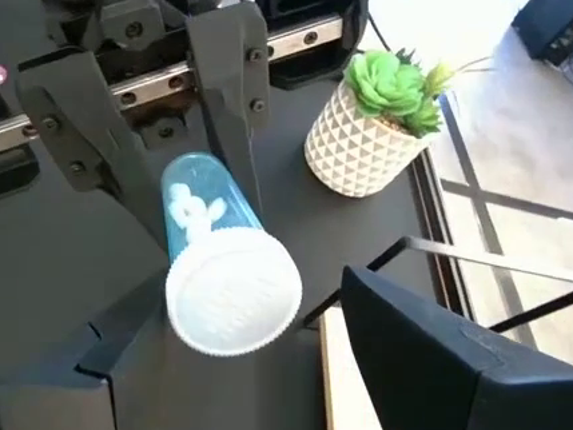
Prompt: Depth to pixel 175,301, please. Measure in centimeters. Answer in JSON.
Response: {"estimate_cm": 8.0}

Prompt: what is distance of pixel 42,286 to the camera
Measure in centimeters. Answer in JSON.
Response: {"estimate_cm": 38.2}

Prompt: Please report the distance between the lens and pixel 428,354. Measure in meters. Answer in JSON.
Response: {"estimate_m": 0.073}

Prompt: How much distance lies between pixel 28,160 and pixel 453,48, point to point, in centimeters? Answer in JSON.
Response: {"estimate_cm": 306.9}

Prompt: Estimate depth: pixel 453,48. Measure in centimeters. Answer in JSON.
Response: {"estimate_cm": 284.0}

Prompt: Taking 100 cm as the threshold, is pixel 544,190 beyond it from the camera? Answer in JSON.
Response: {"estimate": true}

